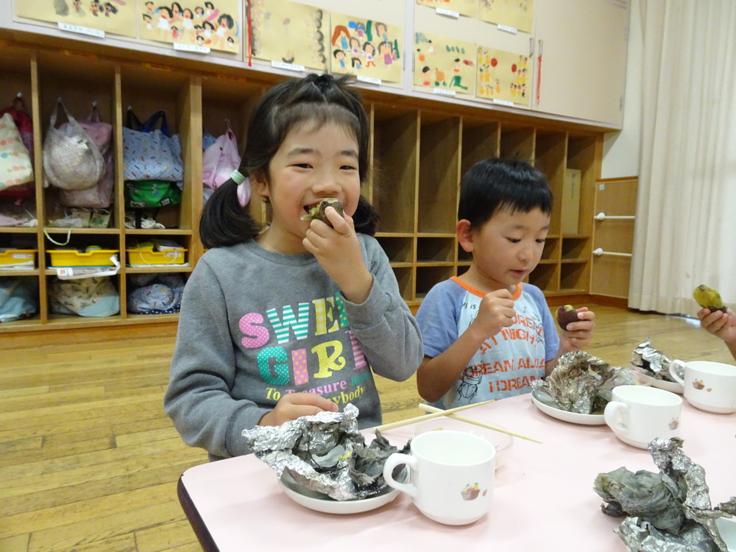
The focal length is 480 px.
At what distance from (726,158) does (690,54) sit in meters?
0.81

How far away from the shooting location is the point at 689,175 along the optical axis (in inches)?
138

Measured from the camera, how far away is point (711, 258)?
3389mm

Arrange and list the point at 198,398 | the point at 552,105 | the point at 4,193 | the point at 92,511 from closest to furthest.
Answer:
1. the point at 198,398
2. the point at 92,511
3. the point at 4,193
4. the point at 552,105

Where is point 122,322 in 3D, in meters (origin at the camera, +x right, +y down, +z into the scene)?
(-1.34, 0.25, 2.64)

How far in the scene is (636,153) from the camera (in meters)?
3.99

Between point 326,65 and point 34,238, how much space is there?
191 centimetres

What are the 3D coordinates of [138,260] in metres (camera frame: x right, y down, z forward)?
(-1.29, -0.08, 2.73)

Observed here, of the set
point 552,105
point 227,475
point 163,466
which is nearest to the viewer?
point 227,475

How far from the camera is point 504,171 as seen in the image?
1059 millimetres

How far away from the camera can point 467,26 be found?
322cm

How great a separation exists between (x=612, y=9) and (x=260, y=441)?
4648 millimetres

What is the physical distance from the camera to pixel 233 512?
42 cm

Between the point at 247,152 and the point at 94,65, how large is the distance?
7.34ft

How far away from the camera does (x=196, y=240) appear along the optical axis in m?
2.83

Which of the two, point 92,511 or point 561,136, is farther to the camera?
point 561,136

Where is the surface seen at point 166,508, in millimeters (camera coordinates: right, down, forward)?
(-479, 554, 1153)

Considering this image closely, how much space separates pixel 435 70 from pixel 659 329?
2.24 m

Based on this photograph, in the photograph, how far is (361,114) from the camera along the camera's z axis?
874mm

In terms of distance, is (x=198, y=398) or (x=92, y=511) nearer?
(x=198, y=398)

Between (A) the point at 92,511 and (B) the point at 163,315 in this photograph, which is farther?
(B) the point at 163,315

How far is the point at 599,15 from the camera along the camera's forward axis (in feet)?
12.7

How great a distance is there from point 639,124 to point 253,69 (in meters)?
3.15
